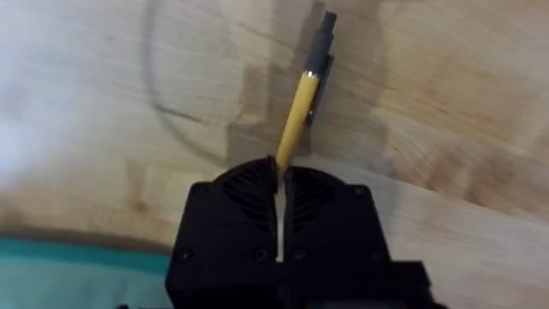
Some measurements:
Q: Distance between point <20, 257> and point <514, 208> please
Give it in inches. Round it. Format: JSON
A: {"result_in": 15}
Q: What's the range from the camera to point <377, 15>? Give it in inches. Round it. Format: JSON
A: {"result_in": 7}
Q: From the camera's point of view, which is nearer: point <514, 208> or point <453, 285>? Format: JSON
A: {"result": "point <514, 208>"}
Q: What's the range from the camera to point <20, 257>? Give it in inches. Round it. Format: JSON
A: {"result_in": 9}
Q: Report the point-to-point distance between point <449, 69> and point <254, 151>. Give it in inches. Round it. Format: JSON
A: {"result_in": 5}
